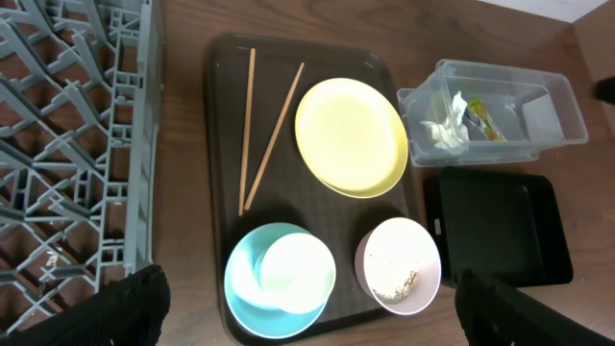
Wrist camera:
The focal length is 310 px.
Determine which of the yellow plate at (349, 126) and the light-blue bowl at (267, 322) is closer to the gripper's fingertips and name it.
the light-blue bowl
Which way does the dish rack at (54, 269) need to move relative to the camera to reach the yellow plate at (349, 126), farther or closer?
farther
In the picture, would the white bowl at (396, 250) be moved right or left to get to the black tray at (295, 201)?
left
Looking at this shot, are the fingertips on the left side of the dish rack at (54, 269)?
no
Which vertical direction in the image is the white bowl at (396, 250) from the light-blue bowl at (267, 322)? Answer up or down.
up
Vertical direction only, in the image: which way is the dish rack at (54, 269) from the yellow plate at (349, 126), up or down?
down
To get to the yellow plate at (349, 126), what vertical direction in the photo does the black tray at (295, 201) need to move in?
up
